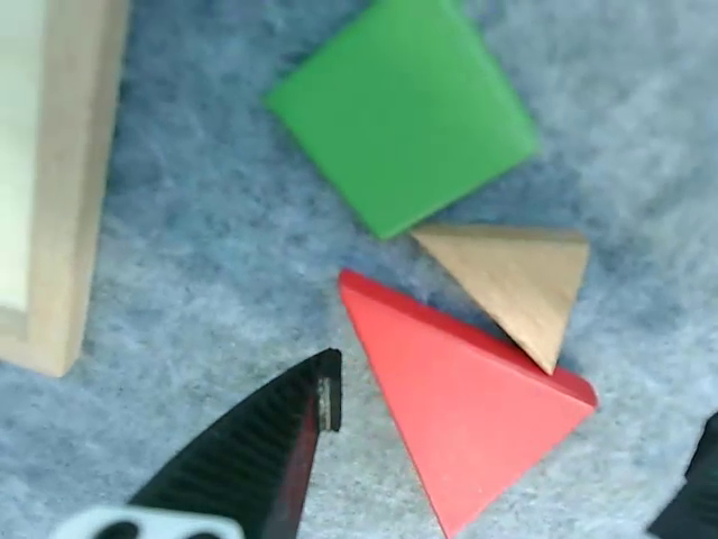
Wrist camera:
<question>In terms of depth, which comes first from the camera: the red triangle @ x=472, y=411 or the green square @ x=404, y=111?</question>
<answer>green square</answer>
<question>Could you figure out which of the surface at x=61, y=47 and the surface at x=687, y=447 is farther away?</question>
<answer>surface at x=687, y=447</answer>
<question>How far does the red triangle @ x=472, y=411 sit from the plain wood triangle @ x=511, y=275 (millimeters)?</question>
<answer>38</answer>
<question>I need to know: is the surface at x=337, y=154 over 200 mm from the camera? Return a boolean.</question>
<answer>false</answer>
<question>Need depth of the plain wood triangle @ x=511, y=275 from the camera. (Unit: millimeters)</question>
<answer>103</answer>
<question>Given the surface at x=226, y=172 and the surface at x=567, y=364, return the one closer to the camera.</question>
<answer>surface at x=226, y=172</answer>
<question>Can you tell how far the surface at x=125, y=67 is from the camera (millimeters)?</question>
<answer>95</answer>
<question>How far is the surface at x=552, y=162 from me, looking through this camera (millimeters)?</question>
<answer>98</answer>
